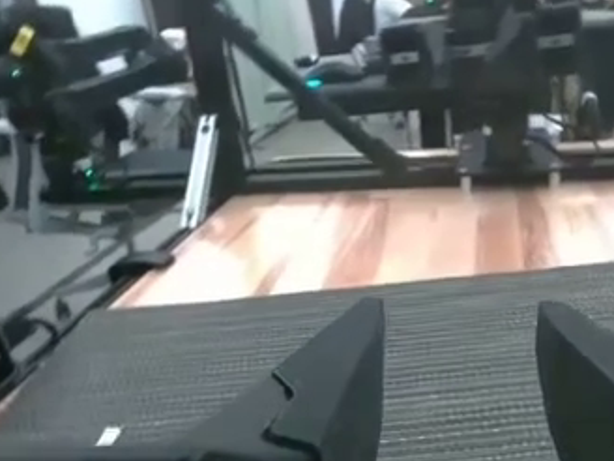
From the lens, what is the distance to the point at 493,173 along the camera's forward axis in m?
0.708

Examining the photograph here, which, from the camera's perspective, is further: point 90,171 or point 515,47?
point 90,171

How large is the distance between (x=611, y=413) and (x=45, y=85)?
87.4cm

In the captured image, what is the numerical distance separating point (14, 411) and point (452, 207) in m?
0.452

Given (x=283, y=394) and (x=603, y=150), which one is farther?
(x=603, y=150)

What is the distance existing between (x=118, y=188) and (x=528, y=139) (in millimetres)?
558

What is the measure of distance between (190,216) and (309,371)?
67.9 centimetres

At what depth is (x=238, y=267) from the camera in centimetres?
60.4

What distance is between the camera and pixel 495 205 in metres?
0.660

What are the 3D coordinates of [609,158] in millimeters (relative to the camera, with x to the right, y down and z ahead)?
(376, -90, 702)

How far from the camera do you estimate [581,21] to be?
50.9 cm

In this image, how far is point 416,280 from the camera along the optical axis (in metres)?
0.522

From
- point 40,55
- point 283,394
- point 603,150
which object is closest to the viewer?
point 283,394

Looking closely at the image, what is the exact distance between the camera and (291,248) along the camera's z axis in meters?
0.630

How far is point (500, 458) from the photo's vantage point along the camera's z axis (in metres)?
0.317

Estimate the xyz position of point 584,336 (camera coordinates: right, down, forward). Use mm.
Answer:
(40, 15, 83)

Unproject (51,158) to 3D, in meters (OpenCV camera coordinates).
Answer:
(-0.342, -0.099, 0.886)

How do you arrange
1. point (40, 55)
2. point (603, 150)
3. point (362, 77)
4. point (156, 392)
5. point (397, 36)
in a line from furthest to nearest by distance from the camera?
point (362, 77) → point (40, 55) → point (603, 150) → point (397, 36) → point (156, 392)

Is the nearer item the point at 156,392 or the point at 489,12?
the point at 156,392

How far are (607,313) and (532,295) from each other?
6.1 centimetres

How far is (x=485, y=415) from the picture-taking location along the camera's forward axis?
1.148ft

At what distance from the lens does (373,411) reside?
0.090m

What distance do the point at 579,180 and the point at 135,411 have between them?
1.803 feet
